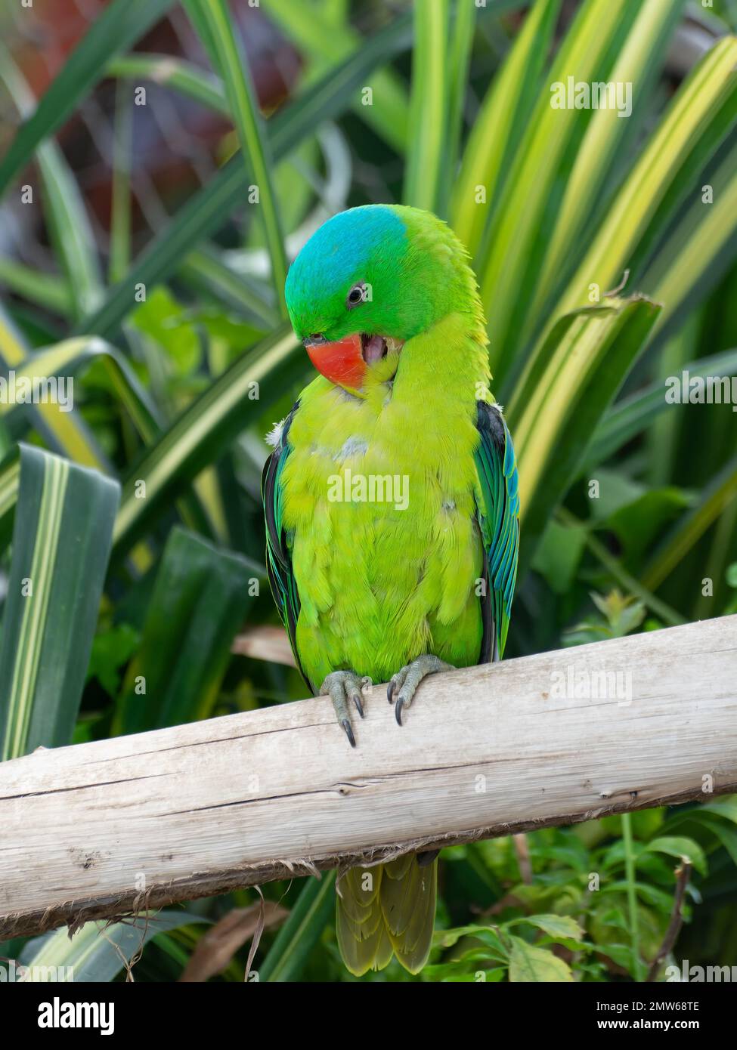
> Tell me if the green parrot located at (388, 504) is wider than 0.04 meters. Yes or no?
yes
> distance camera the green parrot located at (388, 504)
0.497 meters
